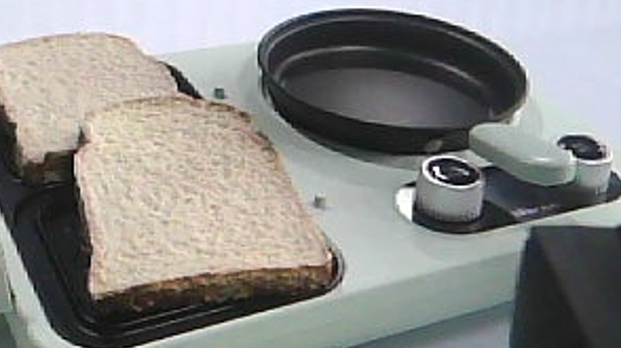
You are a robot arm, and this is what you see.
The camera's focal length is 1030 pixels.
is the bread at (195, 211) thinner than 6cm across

no

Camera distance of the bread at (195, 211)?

480mm

